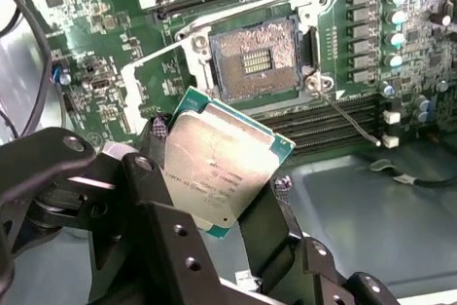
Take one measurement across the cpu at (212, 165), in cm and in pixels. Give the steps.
True size ≈ 4.3 cm
Edges: (165, 139), (259, 191)
Apparent size = √((259 − 165)² + (191 − 139)²) = 107 px
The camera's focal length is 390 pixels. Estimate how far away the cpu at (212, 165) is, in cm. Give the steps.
Depth = focal length × true size ÷ apparent size = 390 × 4.3 ÷ 107 = 15.7 cm
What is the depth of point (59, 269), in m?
0.284
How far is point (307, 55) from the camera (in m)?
0.263
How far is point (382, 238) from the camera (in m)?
0.238
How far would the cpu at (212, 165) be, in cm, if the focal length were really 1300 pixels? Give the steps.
Depth = focal length × true size ÷ apparent size = 1300 × 4.3 ÷ 107 = 52.2 cm
